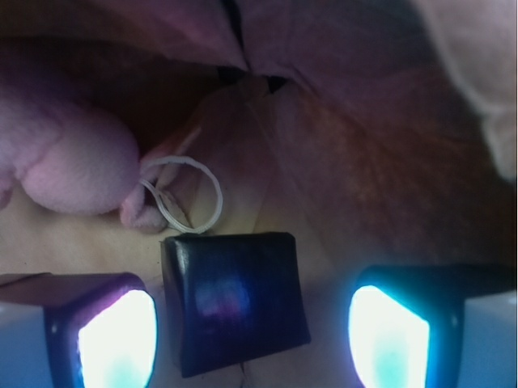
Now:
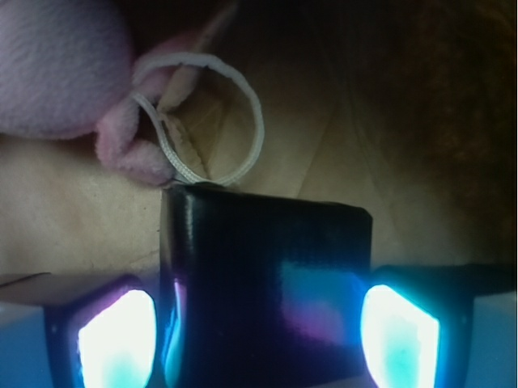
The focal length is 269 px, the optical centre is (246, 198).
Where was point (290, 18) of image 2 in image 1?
[240, 110]
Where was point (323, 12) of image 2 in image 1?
[261, 107]
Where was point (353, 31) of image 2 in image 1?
[282, 119]
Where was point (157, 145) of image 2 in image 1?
[156, 207]
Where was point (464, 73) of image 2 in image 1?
[356, 145]
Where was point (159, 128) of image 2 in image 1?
[157, 198]
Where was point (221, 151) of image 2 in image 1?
[199, 206]
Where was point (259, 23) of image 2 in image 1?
[219, 115]
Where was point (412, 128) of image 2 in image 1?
[327, 180]
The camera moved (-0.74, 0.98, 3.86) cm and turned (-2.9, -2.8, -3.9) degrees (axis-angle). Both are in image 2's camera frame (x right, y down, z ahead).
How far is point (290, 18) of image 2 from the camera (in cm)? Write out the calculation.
In image 1: (240, 110)
Lens distortion: too large to triangulate
Estimated depth ≈ 7.9 cm
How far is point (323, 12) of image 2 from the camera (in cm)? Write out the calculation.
In image 1: (261, 107)
Lens distortion: too large to triangulate
Estimated depth ≈ 7.5 cm
